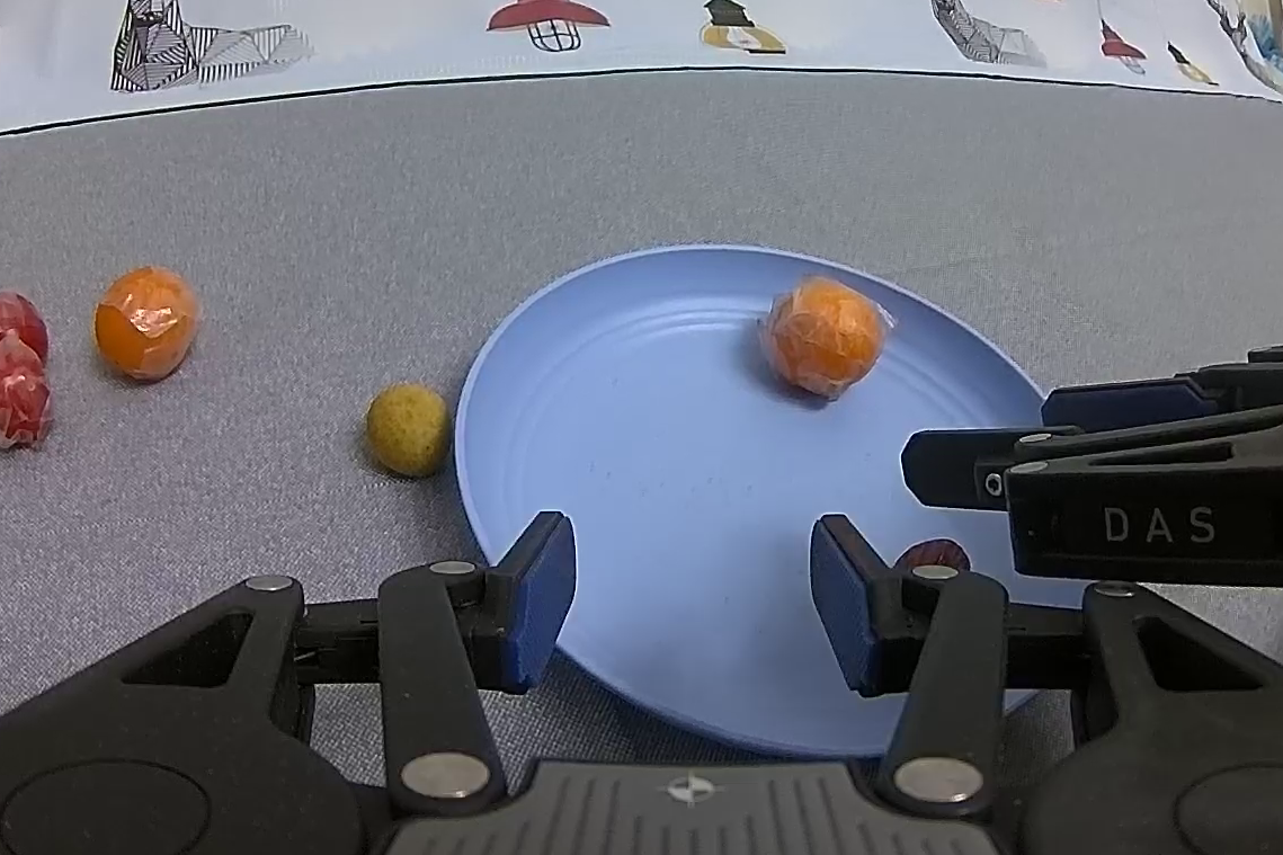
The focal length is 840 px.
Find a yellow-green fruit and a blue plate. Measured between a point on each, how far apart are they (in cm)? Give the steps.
Yellow-green fruit: pixel (406, 422), depth ≈ 23.2 cm
Blue plate: pixel (624, 402), depth ≈ 27.6 cm
Gap across the image ≈ 6.1 cm
Depth gap = 27.6 − 23.2 = 4.4 cm
Straight-line distance = √(gap across the image² + depth gap²) = √(6.1² + 4.4²) = 7.5 cm
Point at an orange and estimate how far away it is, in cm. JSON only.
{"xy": [149, 311], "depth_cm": 23.0}
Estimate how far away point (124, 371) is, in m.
0.23
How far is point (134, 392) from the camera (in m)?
0.23
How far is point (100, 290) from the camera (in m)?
0.27
